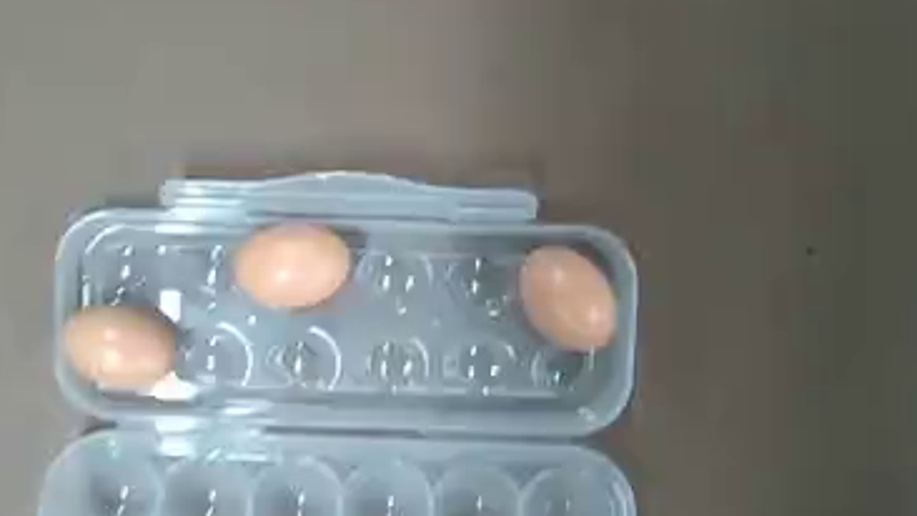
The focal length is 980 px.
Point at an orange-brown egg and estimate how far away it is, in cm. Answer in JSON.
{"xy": [116, 344], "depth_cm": 48.4}
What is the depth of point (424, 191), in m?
0.489
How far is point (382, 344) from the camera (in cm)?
51.9
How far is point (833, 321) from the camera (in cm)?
51.9
